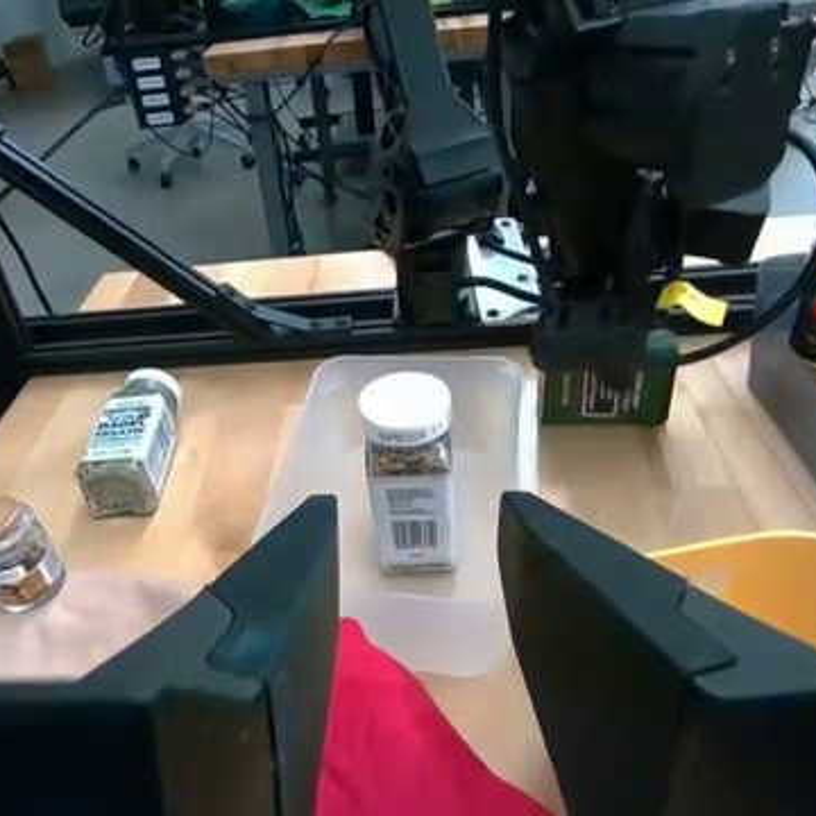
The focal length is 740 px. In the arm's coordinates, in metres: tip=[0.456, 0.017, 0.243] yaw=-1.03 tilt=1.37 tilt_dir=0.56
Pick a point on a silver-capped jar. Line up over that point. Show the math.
Silver-capped jar: pixel (404, 468)
Spot straight below the gripper: below the image
Gap right in the image ≈ 0.005 m
Gap up in the image ≈ 0.202 m
Image right, in the arm's axes = (cos(yaw), sin(yaw)) = (cos(-1.03), sin(-1.03)) = (0.515, -0.857)
Image up, in the arm's axes = (-sin(yaw), cos(yaw)) = (0.857, 0.515)
Move = gap right × image right + gap up × image up = 0.005 × (0.515, -0.857) + 0.202 × (0.857, 0.515) = (0.176, 0.100) m
Target = tip + move = (0.456, 0.017) + (0.176, 0.100) = (0.632, 0.117) m
Distance to move = √(0.176² + 0.100²) = 0.202 m
Lined up before moving (within 0.02 m)? 0.202 ≥ 0.02, so no
